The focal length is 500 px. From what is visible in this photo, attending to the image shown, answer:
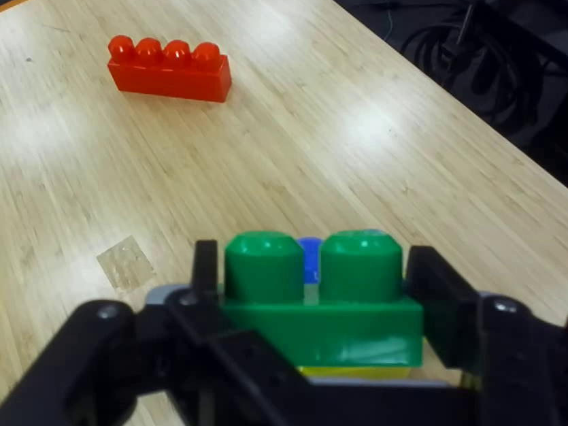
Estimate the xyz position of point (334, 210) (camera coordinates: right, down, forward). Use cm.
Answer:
(4.4, -0.2, 45.5)

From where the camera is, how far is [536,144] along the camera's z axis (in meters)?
0.707

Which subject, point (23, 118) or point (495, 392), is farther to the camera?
point (23, 118)

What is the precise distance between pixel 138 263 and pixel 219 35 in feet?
1.005

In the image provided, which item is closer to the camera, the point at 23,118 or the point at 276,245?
the point at 276,245

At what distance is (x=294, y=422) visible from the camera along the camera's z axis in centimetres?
7.5

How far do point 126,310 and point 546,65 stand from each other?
2.000 feet

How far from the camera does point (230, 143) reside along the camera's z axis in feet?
1.651

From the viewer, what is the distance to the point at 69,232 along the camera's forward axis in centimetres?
46.0

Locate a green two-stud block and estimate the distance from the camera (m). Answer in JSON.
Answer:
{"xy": [323, 333], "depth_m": 0.154}

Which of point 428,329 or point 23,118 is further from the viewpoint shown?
point 23,118

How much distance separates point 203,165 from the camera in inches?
19.33

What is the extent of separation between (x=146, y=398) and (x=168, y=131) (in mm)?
270

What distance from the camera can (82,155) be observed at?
50.7 centimetres

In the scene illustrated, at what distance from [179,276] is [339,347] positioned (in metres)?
0.297

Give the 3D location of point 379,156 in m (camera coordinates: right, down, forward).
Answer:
(0.088, -0.053, 0.482)

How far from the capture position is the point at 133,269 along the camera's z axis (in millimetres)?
435

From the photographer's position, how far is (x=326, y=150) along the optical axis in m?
0.490
